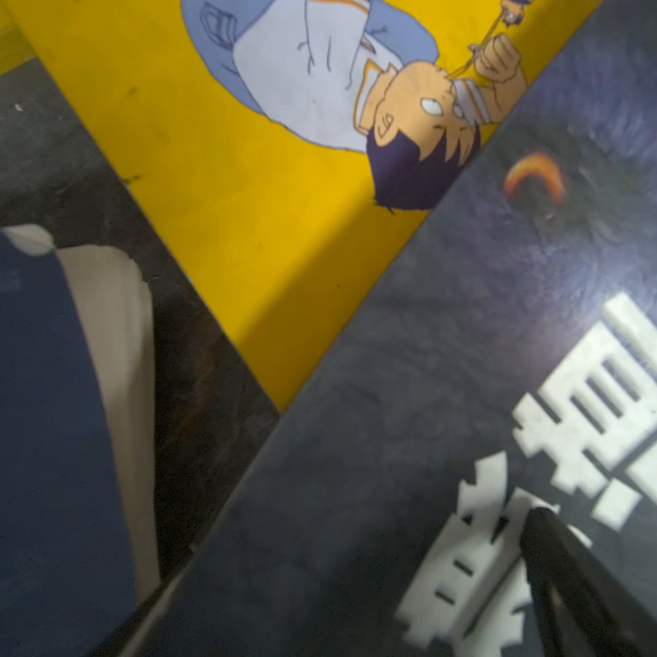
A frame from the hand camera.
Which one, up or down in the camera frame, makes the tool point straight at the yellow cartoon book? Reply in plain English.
Judging by the wrist camera, the tool tip reaches alignment with the yellow cartoon book by moving up.
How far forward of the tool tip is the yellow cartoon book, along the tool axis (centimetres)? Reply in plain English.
The forward offset of the yellow cartoon book from the gripper's fingertips along the gripper's pointing direction is 3.8 centimeters.
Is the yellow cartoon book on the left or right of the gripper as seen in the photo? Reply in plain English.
To bring the tool in line with the yellow cartoon book, nudge it left.
